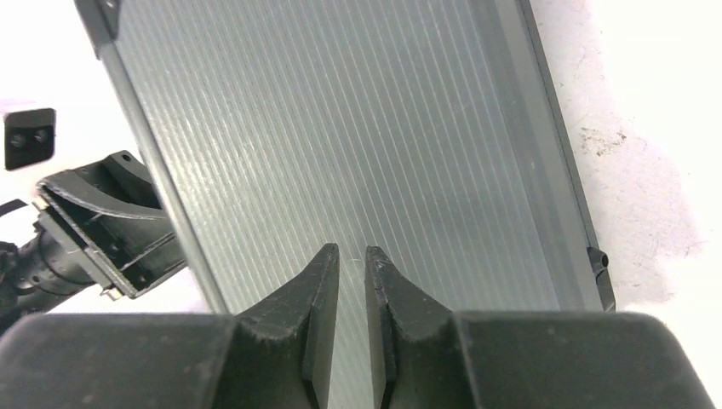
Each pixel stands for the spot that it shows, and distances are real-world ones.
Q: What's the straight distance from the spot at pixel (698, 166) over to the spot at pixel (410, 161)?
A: 0.158m
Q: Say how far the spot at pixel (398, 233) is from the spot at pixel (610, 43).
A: 0.163m
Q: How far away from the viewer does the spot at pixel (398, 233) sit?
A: 0.196m
